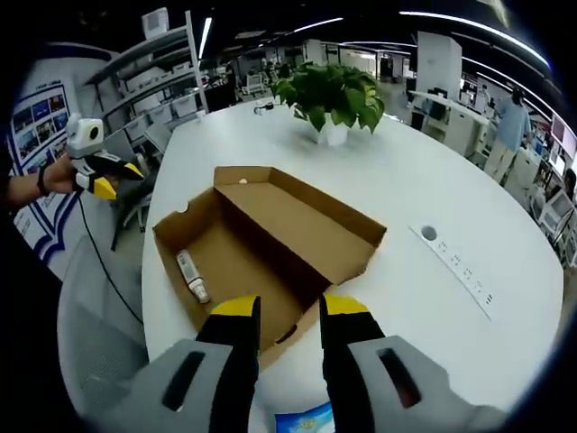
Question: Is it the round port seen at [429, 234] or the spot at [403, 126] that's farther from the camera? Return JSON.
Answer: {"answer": "spot at [403, 126]"}

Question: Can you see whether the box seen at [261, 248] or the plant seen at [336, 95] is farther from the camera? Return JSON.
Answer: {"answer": "plant"}

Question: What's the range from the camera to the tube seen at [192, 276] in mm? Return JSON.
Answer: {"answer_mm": 280}

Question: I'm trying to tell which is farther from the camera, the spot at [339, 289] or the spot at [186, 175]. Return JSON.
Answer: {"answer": "spot at [186, 175]"}

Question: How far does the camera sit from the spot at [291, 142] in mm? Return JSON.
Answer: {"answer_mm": 667}

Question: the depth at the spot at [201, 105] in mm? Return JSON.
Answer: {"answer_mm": 1904}

